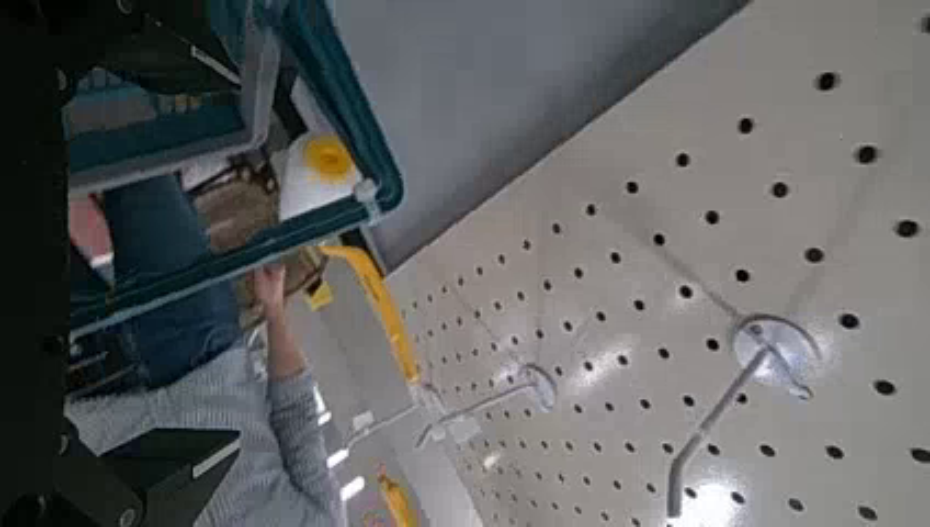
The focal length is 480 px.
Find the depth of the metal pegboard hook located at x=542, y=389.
Approx. 34.2 centimeters

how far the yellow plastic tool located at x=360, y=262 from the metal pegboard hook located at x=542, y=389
Approx. 15.7 centimeters

